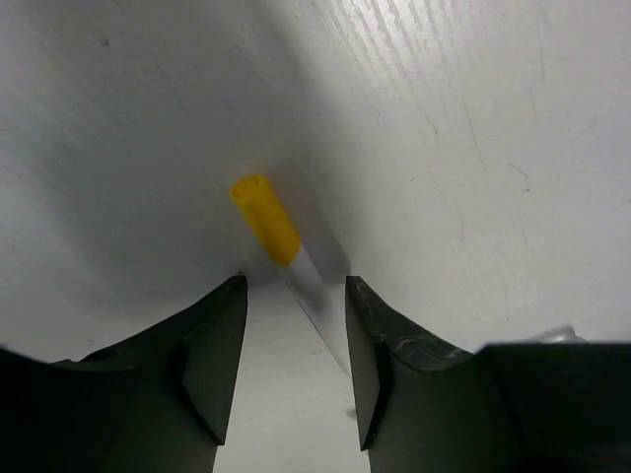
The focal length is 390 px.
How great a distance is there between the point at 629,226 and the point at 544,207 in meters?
0.045

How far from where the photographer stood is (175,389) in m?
0.076

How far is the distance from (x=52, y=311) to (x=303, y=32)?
136mm

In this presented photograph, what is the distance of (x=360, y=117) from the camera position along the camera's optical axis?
0.111m

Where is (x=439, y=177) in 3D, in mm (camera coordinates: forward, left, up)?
(129, -44, 21)

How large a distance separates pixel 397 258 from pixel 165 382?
102mm

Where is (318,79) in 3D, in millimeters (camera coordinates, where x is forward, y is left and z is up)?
(103, -3, 43)

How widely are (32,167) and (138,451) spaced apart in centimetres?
8.7

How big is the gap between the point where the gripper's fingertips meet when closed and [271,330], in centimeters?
3.3

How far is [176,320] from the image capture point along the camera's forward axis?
9.6cm

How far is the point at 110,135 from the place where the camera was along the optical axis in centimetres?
10.6

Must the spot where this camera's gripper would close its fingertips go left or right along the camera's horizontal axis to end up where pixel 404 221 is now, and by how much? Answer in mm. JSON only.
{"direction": "right", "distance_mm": 40}

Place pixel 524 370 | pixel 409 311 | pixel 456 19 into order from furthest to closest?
pixel 409 311, pixel 456 19, pixel 524 370

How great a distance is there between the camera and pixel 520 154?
0.126 m

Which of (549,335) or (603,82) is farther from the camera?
(549,335)

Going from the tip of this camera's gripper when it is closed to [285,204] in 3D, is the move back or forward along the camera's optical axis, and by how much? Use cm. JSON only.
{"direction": "back", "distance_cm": 2.1}

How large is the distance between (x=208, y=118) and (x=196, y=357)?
63mm

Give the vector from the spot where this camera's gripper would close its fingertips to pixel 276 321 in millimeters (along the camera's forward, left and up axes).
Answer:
(17, 8, -18)

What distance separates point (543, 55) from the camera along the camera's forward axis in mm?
106

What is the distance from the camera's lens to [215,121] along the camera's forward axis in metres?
0.107

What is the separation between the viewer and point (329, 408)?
22.5 cm

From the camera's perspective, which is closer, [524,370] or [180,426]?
[524,370]

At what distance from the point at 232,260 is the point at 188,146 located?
0.152 feet

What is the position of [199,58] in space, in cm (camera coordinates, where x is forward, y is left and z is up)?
(9.6, 2.7, 4.5)

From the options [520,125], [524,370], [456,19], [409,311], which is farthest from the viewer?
[409,311]

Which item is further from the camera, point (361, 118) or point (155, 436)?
point (361, 118)

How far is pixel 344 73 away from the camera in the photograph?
10.3 cm
